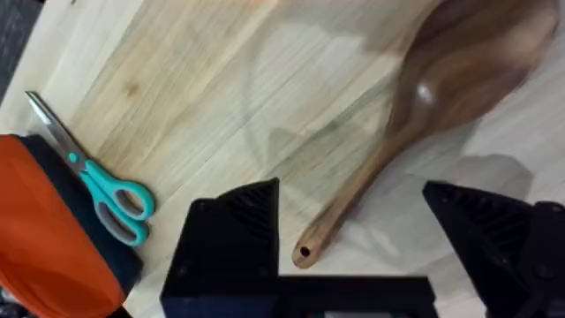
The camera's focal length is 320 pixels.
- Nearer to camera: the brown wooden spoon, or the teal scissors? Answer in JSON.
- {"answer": "brown wooden spoon"}
